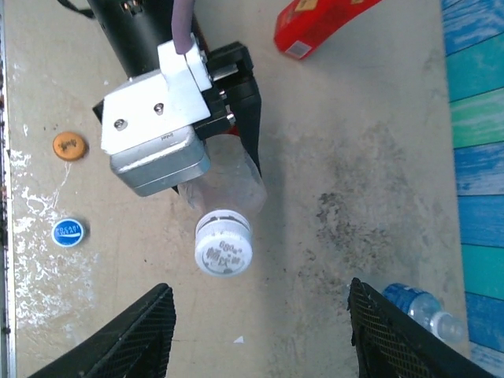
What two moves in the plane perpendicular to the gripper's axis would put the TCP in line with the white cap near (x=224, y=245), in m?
left 0.016 metres, down 0.025 metres
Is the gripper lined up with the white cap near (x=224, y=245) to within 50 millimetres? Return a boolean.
true
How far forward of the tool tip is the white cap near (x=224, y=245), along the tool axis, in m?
0.054 metres
